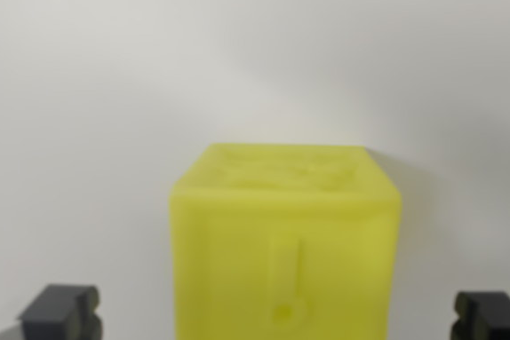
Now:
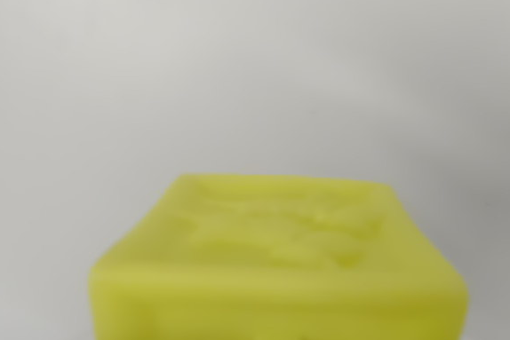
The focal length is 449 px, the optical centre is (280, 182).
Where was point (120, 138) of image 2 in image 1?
out of view
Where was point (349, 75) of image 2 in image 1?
[424, 96]
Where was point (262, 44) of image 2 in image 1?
[242, 36]
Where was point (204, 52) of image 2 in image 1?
[121, 55]
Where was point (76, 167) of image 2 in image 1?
out of view
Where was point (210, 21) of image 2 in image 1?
out of view
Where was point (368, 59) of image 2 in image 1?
[465, 64]
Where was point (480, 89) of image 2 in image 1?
out of view
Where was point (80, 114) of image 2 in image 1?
out of view
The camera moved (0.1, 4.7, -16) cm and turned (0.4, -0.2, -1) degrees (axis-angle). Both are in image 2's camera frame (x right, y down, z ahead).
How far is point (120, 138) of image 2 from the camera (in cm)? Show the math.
Same point in image 1: out of view, so can't triangulate
Depth ~ 32.3 cm
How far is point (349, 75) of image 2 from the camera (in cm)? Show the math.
Same point in image 1: (424, 96)
Lens distortion: small
Without the rotation = (424, 96) rotated by (-0.4, 0.2, 1) degrees = (427, 102)
Parallax in x = 427 - 349 = 78 px
Pixels from centre = 427 - 280 = 147 px
Depth = (focal length * move right - pixels from centre * move ahead) / parallax = (449 * 0.1 - 147 * (-16)) / 78 = (44.9 - (-2352)) / 78 = 2396.9 / 78 = 30.7 cm
